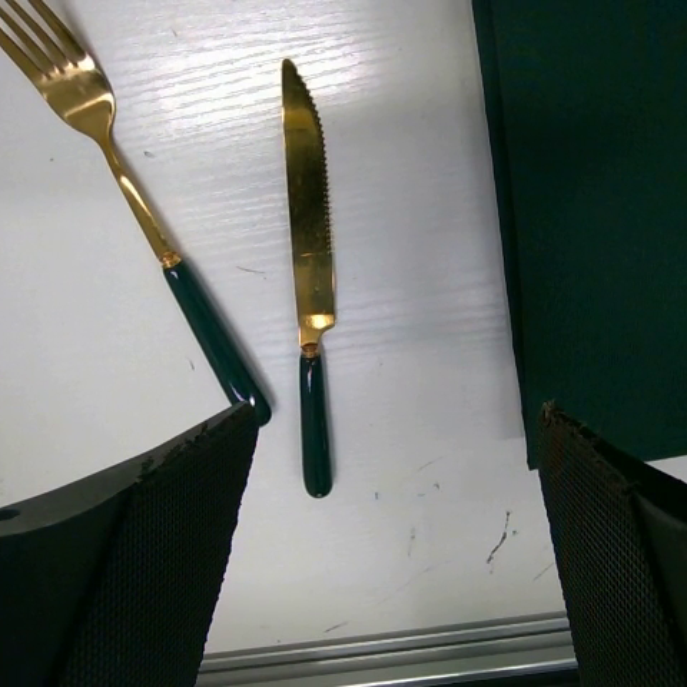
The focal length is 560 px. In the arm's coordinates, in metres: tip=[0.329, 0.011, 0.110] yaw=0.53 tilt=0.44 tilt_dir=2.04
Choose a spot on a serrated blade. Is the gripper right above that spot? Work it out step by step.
Serrated blade: pixel (305, 150)
Spot straight below the gripper: (396, 287)
Error right in the picture ≈ -0.033 m
Error up in the picture ≈ 0.056 m
Picture right, in the arm's axes = (cos(yaw), sin(yaw)) = (cos(0.53), sin(0.53)) = (0.863, 0.506)
Picture up, in the arm's axes = (-sin(yaw), cos(yaw)) = (-0.506, 0.863)
Move = error right × picture right + error up × picture up = -0.033 × (0.863, 0.506) + 0.056 × (-0.506, 0.863) = (-0.057, 0.032) m
Goal = tip + move = (0.329, 0.011) + (-0.057, 0.032) = (0.272, 0.043) m
Length of the move = √((-0.057)² + 0.032²) = 0.065 m
Lined up (within 0.02 m)? 0.065 ≥ 0.02, so no
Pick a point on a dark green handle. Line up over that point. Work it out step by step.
Dark green handle: pixel (216, 342)
Spot straight below the gripper: (396, 287)
Error right in the picture ≈ -0.077 m
Error up in the picture ≈ -0.022 m
Picture right, in the arm's axes = (cos(yaw), sin(yaw)) = (cos(0.53), sin(0.53)) = (0.863, 0.506)
Picture up, in the arm's axes = (-sin(yaw), cos(yaw)) = (-0.506, 0.863)
Move = error right × picture right + error up × picture up = -0.077 × (0.863, 0.506) + (-0.022) × (-0.506, 0.863) = (-0.055, -0.058) m
Goal = tip + move = (0.329, 0.011) + (-0.055, -0.058) = (0.274, -0.047) m
Length of the move = √((-0.055)² + (-0.058)²) = 0.080 m
Lined up before the move (within 0.02 m)? 0.080 ≥ 0.02, so no
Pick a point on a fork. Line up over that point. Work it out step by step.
Fork: pixel (53, 60)
Spot straight below the gripper: (396, 287)
Error right in the picture ≈ -0.116 m
Error up in the picture ≈ 0.087 m
Picture right, in the arm's axes = (cos(yaw), sin(yaw)) = (cos(0.53), sin(0.53)) = (0.863, 0.506)
Picture up, in the arm's axes = (-sin(yaw), cos(yaw)) = (-0.506, 0.863)
Move = error right × picture right + error up × picture up = -0.116 × (0.863, 0.506) + 0.087 × (-0.506, 0.863) = (-0.144, 0.016) m
Goal = tip + move = (0.329, 0.011) + (-0.144, 0.016) = (0.185, 0.027) m
Length of the move = √((-0.144)² + 0.016²) = 0.145 m
Lined up before the move (within 0.02 m)? 0.145 ≥ 0.02, so no
